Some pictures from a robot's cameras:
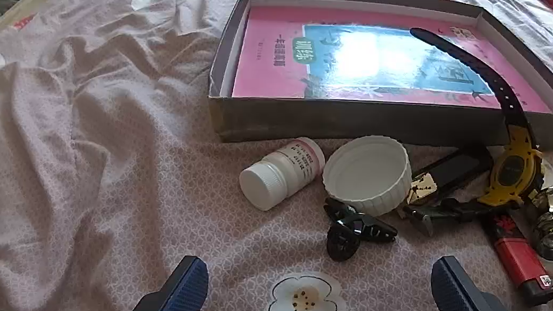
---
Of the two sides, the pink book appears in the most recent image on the right.
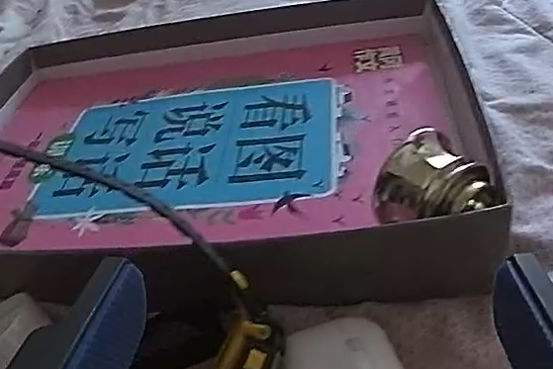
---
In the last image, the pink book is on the left.
